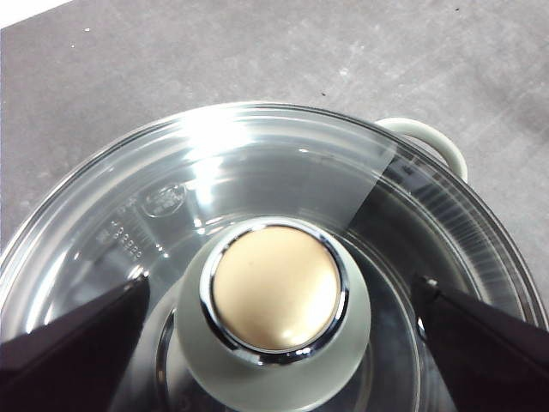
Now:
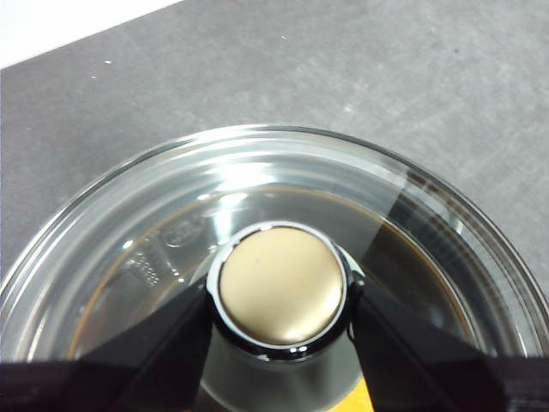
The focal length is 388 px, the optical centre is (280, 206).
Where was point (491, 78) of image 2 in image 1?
[494, 37]
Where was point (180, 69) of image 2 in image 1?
[164, 35]
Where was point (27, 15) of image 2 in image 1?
out of view
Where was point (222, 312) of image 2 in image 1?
moved
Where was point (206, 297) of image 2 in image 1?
on the gripper
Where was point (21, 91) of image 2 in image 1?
out of view
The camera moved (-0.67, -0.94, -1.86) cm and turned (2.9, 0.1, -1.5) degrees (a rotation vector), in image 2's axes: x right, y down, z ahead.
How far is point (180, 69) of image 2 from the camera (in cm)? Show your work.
Match in image 1: (164, 35)
Lens distortion: small
With the camera's turn undone = (164, 35) rotated by (-2.9, -0.1, 1.5) degrees = (170, 55)
Shift in y = 55 - 69 = -14 px
Pixels from centre = 55 - 206 = -151 px
Depth = (focal length × move down - pixels from centre × move ahead) / shift = (388 × (-0.94) - (-151) × (-1.86)) / (-14) = (-364.72 - 280.86) / (-14) = -645.58 / (-14) = 46.1 cm
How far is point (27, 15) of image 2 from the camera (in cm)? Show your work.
Match in image 1: out of view, so can't triangulate
Estimated depth ≈ 42.1 cm
